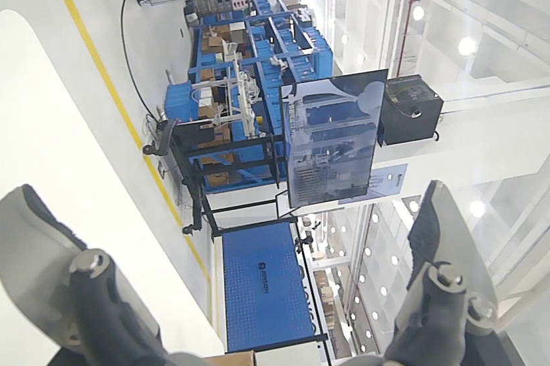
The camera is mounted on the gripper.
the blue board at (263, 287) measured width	91 cm.
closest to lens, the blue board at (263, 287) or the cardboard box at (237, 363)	The cardboard box.
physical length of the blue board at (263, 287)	145 cm.
